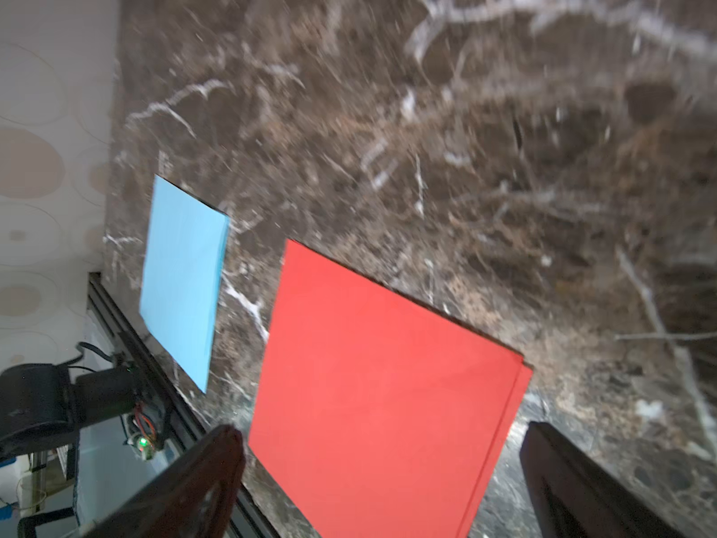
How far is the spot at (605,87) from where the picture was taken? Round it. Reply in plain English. It's 0.12 metres away.
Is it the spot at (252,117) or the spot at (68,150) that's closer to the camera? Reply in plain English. The spot at (252,117) is closest.
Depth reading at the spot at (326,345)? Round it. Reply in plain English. 0.23 metres from the camera.
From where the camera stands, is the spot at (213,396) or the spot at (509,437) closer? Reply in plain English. The spot at (509,437), by the look of it.
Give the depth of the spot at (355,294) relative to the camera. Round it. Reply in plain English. 0.21 metres or so.
